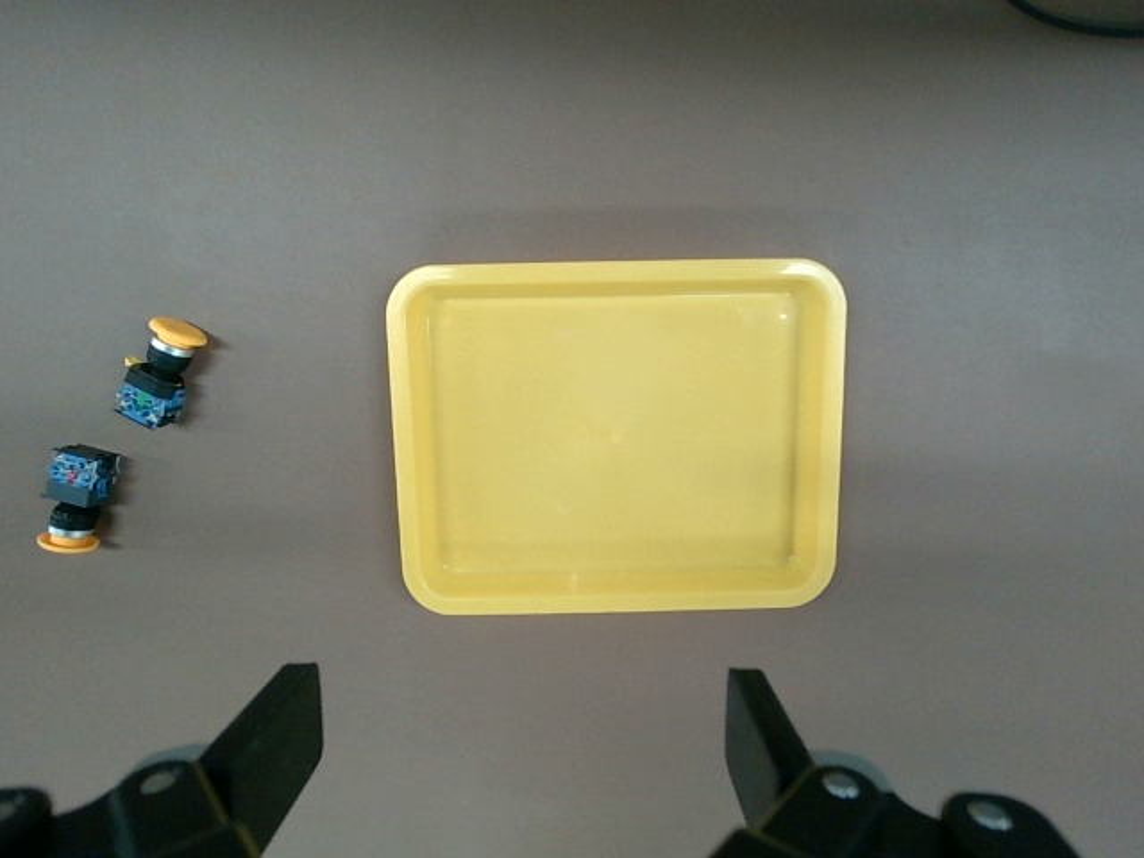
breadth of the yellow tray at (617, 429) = 32.8 centimetres
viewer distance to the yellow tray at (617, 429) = 53.7 centimetres
